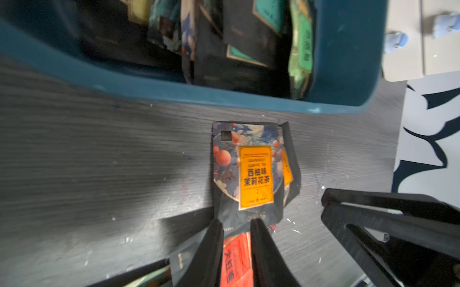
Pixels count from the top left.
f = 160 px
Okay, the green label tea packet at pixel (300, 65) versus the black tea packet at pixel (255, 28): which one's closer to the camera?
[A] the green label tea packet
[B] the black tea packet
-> B
